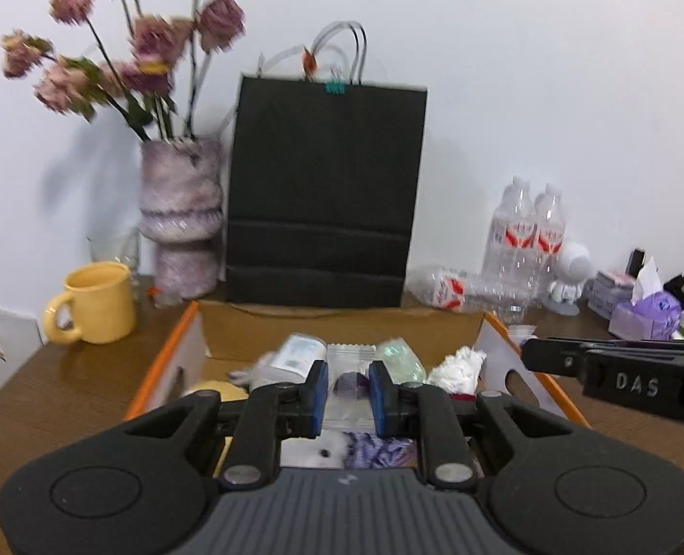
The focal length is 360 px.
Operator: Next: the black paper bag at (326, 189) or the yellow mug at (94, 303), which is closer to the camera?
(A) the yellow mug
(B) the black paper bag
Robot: A
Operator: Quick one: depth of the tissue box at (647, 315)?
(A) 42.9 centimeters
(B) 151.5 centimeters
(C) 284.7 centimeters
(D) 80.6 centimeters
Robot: A
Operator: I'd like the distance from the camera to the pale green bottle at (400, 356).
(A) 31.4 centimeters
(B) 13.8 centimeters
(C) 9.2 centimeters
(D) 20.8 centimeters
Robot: A
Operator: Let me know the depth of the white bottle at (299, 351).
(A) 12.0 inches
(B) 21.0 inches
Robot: A
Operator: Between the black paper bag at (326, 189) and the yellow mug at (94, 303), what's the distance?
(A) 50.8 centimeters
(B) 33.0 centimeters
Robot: B
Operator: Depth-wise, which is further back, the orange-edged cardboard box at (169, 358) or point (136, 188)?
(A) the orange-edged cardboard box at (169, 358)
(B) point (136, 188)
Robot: B
